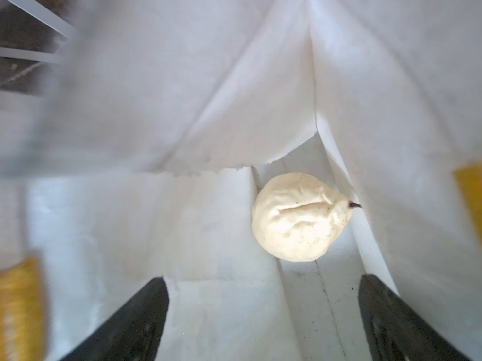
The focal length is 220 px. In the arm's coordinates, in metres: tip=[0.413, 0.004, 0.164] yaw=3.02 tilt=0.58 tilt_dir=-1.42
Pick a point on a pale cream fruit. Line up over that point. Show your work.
Pale cream fruit: at (302, 214)
Going straight down, the gripper lands at: (279, 240)
Offset right in the image ≈ 0.018 m
Offset up in the image ≈ 0.019 m
Image right, in the arm's axes = (cos(yaw), sin(yaw)) = (cos(3.02), sin(3.02)) = (-0.993, 0.121)
Image up, in the arm's axes = (-sin(yaw), cos(yaw)) = (-0.121, -0.993)
Move = offset right * image right + offset up * image up = 0.018 * (-0.993, 0.121) + 0.019 * (-0.121, -0.993) = (-0.020, -0.017) m
Target = tip + move = (0.413, 0.004) + (-0.020, -0.017) = (0.393, -0.013) m
Length of the move = sqrt((-0.020)^2 + (-0.017)^2) = 0.026 m
Lined up already (within 0.02 m)? 0.026 >= 0.02, so no
